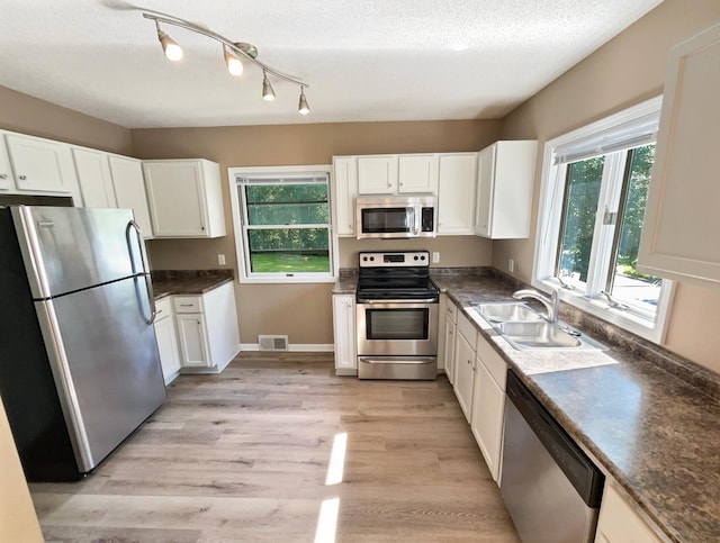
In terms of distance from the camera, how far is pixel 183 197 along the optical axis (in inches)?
116

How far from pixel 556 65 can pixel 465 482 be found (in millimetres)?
2685

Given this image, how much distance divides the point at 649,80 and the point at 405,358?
2432mm

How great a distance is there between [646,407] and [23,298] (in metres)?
2.98

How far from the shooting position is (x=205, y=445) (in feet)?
6.98

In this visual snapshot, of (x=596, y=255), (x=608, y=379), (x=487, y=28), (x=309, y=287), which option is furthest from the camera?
(x=309, y=287)

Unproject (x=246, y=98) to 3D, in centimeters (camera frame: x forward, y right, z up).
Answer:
(238, -92, 140)

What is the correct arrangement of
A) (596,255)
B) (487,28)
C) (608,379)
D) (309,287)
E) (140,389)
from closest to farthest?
(608,379), (487,28), (596,255), (140,389), (309,287)

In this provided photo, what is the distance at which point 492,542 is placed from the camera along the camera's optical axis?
1.46m

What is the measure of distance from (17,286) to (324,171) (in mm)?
2450

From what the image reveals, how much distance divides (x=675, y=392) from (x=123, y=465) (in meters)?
3.05

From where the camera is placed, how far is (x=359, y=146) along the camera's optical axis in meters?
3.09

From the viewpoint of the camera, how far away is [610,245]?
5.68 ft

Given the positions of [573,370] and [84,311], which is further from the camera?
[84,311]

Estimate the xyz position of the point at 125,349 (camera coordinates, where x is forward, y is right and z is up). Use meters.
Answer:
(2.12, -1.69, -0.56)

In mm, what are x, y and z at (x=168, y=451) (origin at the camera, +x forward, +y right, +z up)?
(2080, -1360, -1276)

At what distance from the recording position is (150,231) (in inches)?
117

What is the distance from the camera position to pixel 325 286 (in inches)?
133

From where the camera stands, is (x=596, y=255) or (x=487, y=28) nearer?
(x=487, y=28)

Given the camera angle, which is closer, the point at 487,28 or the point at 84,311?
the point at 487,28

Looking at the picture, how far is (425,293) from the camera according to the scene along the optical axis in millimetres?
2713

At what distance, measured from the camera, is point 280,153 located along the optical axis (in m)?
3.13

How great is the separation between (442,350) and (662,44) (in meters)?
2.41
